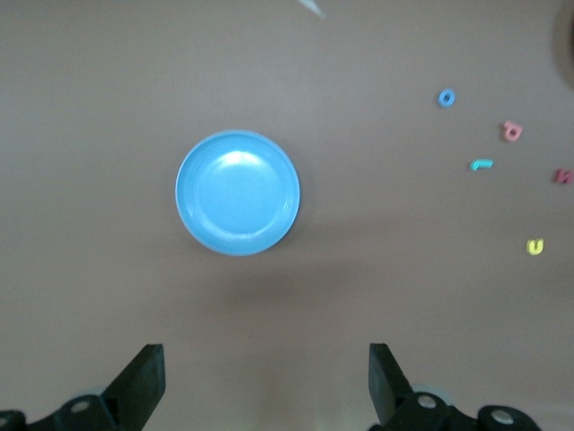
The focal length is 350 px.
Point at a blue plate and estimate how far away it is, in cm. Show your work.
Position in the image: (238, 193)
Edges: (175, 192), (300, 192)
Span in the image = 300 − 175 = 125 px
Actual span ≈ 19.9 cm
Distance = focal length × actual span ÷ span in the image = 350 × 19.9 ÷ 125 = 55.7 cm
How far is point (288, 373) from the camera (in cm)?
63.8
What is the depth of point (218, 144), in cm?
55.0
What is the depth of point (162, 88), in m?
0.543
